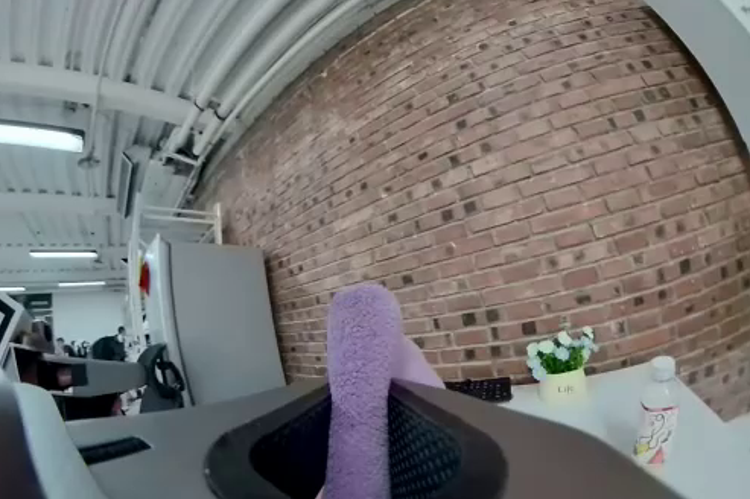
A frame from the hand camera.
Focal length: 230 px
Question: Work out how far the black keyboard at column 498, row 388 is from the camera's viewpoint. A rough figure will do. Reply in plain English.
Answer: 0.56 m from the camera.

